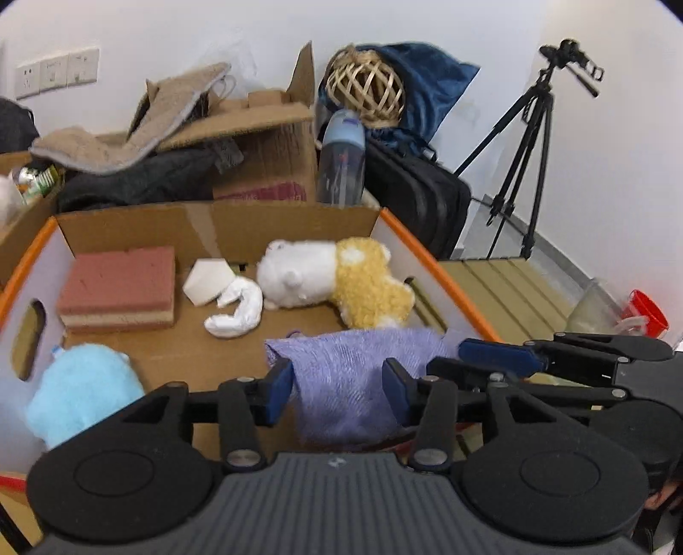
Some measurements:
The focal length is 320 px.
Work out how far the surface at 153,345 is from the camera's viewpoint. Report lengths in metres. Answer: Roughly 0.210 m
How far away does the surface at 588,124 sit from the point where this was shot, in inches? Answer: Roughly 51.5 in
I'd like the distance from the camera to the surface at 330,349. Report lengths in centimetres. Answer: Roughly 15.7 cm
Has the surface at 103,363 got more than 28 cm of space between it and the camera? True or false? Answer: False
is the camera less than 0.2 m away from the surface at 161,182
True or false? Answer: False
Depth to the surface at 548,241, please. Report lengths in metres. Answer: Roughly 1.802 m
